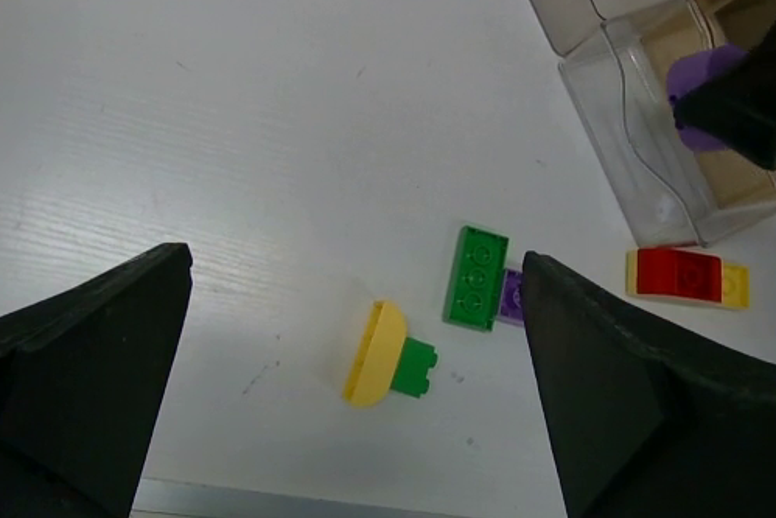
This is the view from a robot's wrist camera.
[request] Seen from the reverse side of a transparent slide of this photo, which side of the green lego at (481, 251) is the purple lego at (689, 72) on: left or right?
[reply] left
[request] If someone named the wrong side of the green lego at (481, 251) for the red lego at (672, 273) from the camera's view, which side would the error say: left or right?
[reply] left
